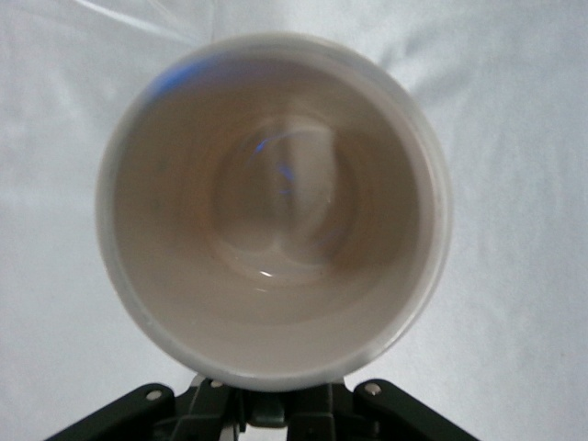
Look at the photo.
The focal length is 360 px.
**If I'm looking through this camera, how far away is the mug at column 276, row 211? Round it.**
~18 centimetres

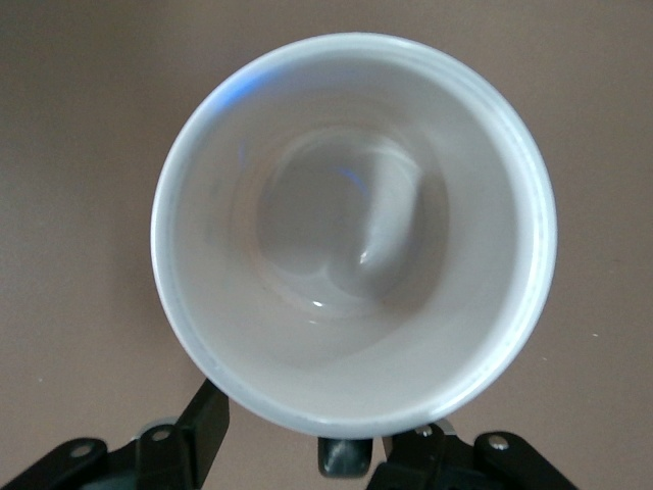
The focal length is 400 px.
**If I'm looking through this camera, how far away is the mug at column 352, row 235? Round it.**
~18 centimetres

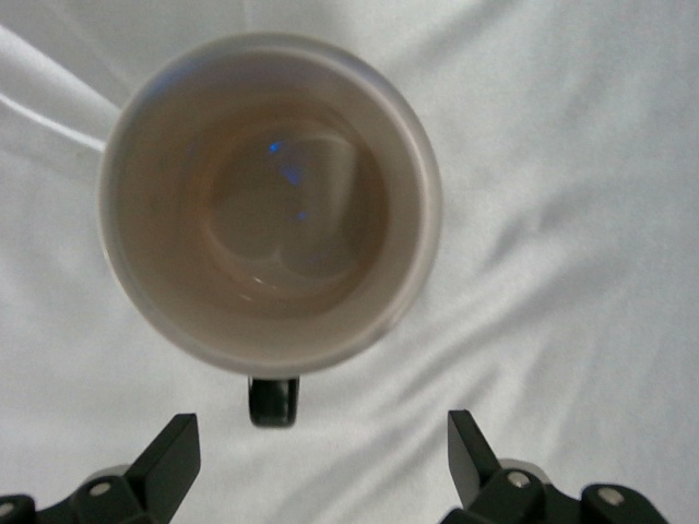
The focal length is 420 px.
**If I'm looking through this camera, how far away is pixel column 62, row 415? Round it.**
~20 centimetres

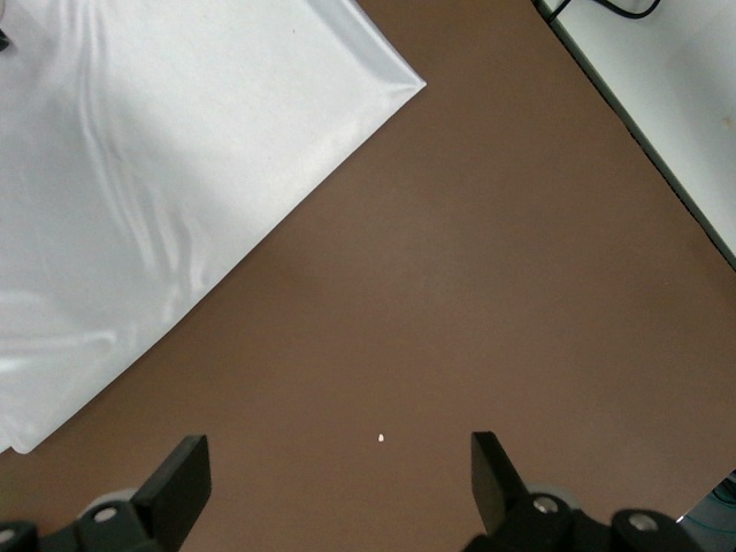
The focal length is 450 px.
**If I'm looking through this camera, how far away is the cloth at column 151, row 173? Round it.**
~53 centimetres

